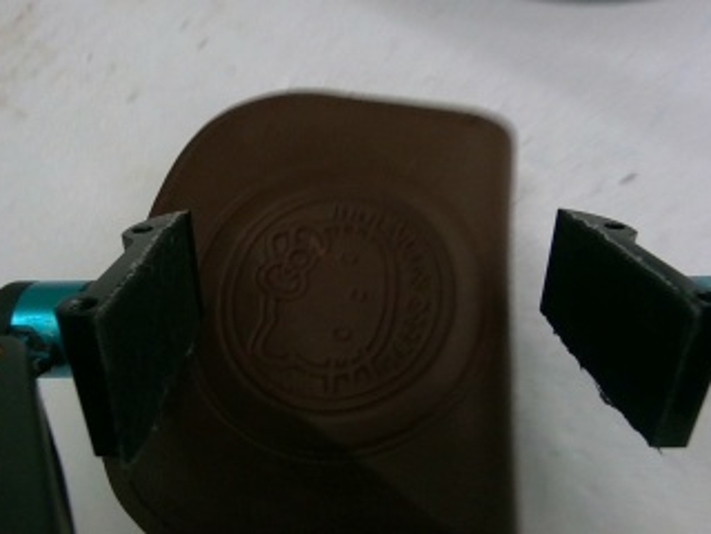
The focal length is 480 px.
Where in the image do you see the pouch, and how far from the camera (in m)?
[367,323], 0.096 m

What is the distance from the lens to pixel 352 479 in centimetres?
8.8

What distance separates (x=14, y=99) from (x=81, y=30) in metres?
0.04

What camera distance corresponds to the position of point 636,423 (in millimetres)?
77

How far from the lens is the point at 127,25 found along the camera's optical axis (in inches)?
7.27

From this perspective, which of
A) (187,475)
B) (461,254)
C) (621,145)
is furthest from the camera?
(621,145)

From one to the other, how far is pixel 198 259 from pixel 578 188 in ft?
0.34

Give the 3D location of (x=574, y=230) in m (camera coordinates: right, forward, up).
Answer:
(0.040, 0.091, 0.007)

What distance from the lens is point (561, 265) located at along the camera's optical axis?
0.311 feet

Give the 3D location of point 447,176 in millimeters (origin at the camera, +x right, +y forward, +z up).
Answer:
(21, 110, 20)

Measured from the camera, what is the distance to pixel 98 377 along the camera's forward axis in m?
0.06

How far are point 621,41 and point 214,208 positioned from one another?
0.463ft

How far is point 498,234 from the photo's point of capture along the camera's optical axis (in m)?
0.11

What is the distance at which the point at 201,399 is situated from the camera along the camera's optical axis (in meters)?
0.08

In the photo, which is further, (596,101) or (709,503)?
(596,101)

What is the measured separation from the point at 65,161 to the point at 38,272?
0.04m

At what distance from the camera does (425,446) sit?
89 millimetres

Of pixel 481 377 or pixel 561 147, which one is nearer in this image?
pixel 481 377
